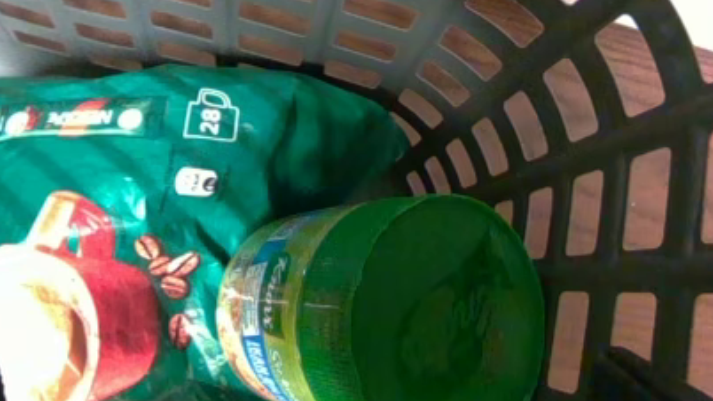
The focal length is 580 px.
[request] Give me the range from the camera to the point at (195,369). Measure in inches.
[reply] 7.3 in
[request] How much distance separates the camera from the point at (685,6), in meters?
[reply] 0.342 m
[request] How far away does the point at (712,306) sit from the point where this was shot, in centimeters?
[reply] 34.6 cm
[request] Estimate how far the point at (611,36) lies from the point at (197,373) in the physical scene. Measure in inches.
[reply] 12.6 in
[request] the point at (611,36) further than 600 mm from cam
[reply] no
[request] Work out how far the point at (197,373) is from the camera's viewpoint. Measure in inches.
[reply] 7.3 in
